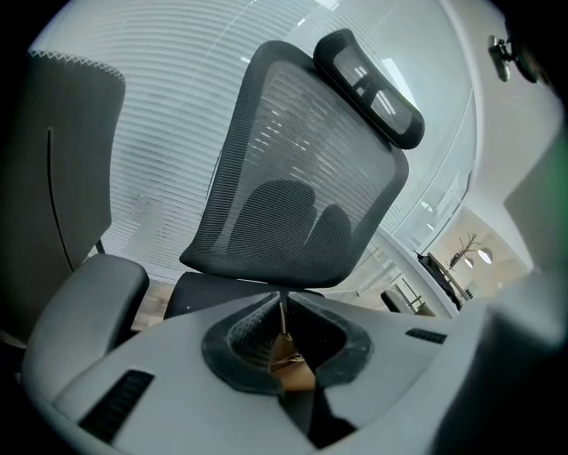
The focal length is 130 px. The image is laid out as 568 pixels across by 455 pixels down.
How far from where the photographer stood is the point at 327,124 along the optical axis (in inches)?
9.45

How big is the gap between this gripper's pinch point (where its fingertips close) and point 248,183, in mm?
189

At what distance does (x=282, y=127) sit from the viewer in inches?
8.61

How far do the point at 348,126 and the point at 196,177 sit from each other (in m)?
0.443

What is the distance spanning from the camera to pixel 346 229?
33.8cm

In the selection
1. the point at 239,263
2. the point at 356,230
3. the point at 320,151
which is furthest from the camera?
the point at 356,230

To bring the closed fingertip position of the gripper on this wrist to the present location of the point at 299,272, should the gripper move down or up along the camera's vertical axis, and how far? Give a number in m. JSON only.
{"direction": "down", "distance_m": 0.078}

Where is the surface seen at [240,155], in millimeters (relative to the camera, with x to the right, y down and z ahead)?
(-73, -120, 209)

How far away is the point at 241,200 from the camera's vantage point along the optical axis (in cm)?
23.3

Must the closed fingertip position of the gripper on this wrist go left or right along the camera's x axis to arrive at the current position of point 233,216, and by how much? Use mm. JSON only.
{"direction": "left", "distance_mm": 99}

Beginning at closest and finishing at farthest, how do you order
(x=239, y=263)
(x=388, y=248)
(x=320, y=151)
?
(x=320, y=151) → (x=239, y=263) → (x=388, y=248)

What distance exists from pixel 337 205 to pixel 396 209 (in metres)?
0.676

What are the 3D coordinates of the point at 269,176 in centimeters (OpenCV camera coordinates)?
(-2.6, -9.1, 23.8)

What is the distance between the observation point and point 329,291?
1141 mm

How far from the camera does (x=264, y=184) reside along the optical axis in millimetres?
239

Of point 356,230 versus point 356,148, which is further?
point 356,230

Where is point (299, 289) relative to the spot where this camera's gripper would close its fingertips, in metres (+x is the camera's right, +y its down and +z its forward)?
(0.047, 0.166, 0.328)

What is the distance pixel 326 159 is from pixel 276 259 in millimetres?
253

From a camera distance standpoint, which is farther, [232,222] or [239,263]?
[239,263]

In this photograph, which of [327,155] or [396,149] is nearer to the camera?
[327,155]

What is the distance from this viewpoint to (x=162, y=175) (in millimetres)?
319

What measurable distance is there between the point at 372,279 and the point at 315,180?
1.607 meters

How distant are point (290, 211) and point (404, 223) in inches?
41.14

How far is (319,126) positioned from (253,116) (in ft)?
0.440

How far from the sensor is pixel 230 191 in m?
0.219

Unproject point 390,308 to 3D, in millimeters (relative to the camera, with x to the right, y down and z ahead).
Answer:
(285, 222, 270)

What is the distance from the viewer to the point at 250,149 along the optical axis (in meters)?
0.213
